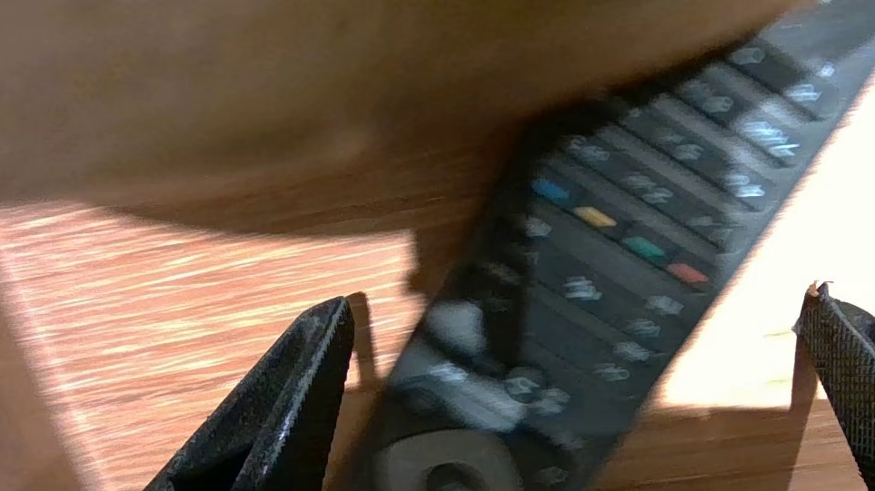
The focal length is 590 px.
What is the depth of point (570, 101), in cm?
10.9
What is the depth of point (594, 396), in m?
0.115
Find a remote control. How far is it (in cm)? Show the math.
Location: (521, 341)
Edge pixels: (475, 232), (668, 363)
Size in the image = √((668 - 475)² + (363 - 232)²) = 233 px
True size ≈ 4.5 cm
Depth = focal length × true size / size in the image = 590 × 4.5 / 233 = 11.4 cm
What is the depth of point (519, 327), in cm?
11.4
